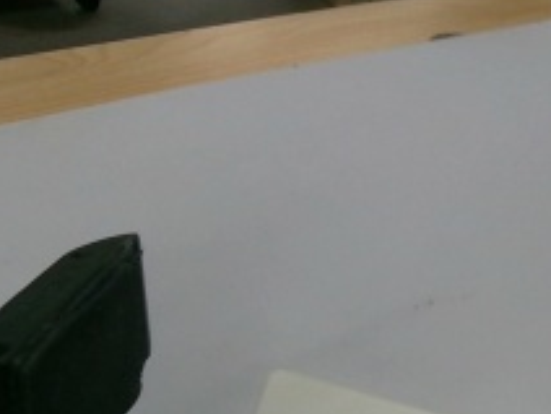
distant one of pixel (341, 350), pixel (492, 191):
Pixel (492, 191)
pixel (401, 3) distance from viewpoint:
0.45 metres
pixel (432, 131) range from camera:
0.30 metres
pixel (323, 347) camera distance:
0.20 metres
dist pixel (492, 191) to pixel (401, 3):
0.24 metres
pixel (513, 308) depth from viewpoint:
0.22 metres
